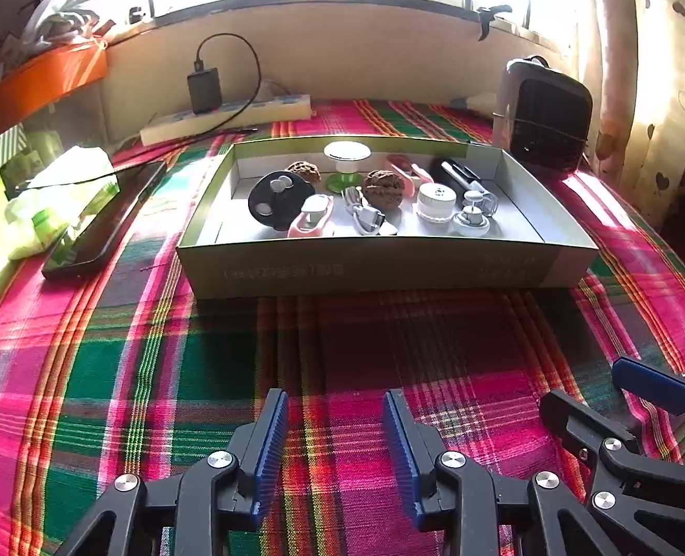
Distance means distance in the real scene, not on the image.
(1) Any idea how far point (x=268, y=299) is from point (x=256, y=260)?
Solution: Approximately 2.6 cm
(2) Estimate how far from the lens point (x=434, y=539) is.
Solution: Approximately 8.2 cm
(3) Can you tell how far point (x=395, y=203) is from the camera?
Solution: Approximately 21.8 cm
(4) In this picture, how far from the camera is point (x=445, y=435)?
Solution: Approximately 11.3 cm
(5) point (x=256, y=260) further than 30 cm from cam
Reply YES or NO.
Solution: NO
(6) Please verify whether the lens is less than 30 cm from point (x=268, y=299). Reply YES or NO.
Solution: YES
